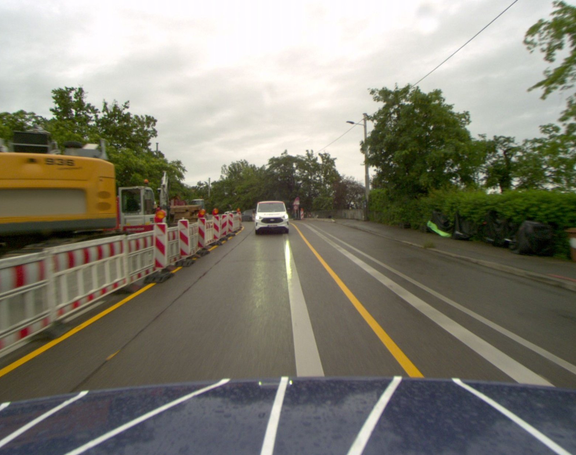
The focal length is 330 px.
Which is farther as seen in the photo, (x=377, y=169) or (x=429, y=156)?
(x=377, y=169)

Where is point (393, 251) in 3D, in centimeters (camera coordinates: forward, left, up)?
(1213, -380, -84)

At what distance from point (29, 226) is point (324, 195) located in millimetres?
40565

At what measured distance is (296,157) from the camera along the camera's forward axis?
169 ft

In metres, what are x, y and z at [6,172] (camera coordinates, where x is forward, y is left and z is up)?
(5.98, 5.10, 1.00)

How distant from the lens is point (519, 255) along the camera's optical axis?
9.31 metres

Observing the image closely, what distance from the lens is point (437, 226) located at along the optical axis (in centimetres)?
1447

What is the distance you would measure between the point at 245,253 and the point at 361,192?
82.1ft

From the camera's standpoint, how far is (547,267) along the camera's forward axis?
327 inches

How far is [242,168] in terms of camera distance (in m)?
71.4

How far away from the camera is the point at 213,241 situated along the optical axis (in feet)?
47.2

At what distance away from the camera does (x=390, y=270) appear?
8.73 meters

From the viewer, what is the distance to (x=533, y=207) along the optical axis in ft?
30.0

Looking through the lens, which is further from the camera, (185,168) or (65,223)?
(185,168)

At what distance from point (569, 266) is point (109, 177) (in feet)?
37.9

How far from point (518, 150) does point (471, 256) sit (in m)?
13.1

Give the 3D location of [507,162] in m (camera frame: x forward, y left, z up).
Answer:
(17.74, -11.69, 3.48)

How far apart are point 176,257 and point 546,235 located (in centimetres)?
999

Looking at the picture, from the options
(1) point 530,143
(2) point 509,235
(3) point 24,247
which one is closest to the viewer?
(3) point 24,247

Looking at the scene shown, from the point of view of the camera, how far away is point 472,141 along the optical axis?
19494 mm

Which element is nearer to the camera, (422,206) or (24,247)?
(24,247)

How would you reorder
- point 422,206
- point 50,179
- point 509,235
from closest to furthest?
1. point 50,179
2. point 509,235
3. point 422,206

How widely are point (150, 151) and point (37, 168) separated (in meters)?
35.9
